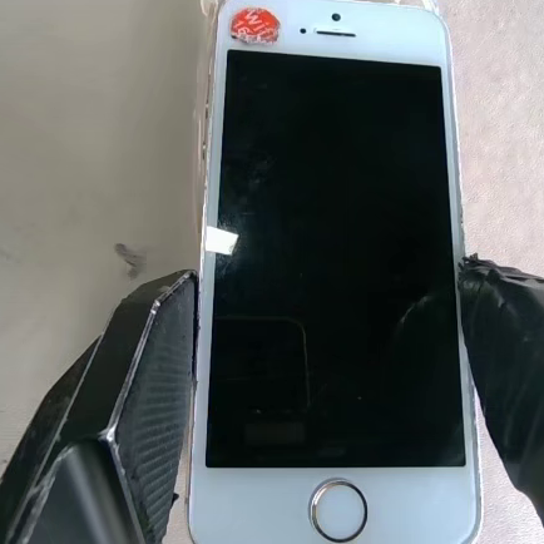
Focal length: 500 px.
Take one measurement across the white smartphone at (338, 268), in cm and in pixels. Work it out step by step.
Actual span ≈ 5.2 cm
Endpoints: (202, 268), (456, 268)
Span in the image = 456 − 202 = 254 px
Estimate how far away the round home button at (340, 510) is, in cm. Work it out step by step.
Actual span ≈ 1.0 cm
Endpoints: (310, 510), (366, 510)
Span in the image = 366 − 310 = 56 px
Depth = focal length × actual span / span in the image = 500 × 1.0 / 56 = 8.9 cm
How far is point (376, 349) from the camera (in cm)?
9.6
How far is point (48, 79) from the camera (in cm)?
11.4
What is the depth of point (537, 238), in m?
0.13
